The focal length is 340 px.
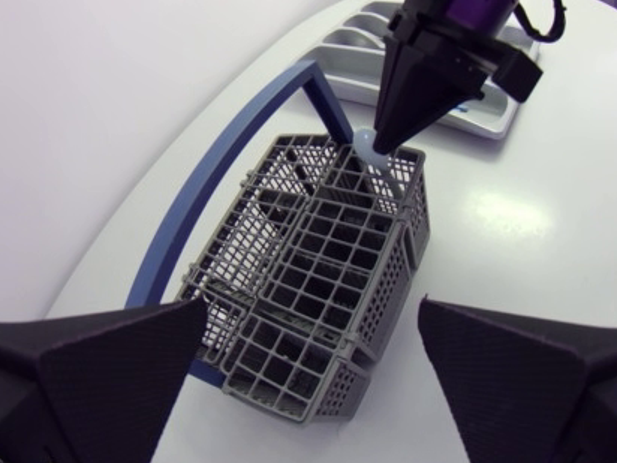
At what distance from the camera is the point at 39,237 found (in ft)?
1.57

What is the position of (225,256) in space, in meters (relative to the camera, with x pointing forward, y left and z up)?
(0.277, 0.069, -0.021)

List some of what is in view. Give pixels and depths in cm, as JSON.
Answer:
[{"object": "pale utensil", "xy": [367, 144], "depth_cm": 23.6}]

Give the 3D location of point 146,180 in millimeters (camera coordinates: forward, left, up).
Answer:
(597, 314, 96)

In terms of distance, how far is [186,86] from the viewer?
61.6 centimetres

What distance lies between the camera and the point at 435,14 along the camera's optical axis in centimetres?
15.1

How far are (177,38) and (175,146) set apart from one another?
220 mm

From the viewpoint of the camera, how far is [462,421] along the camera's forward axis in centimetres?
7.6

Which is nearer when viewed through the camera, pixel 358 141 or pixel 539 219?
pixel 358 141

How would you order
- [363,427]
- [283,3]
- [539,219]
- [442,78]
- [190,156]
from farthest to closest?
[283,3]
[190,156]
[539,219]
[363,427]
[442,78]

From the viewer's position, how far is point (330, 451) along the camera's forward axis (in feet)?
0.86

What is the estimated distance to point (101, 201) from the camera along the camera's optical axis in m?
0.56

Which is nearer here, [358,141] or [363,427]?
[358,141]

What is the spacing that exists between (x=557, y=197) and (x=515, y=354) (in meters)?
0.34

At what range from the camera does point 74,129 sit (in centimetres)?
47.2

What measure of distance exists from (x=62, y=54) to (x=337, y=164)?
509mm

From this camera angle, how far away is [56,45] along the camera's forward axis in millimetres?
381

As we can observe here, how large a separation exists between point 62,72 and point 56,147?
13.0 cm
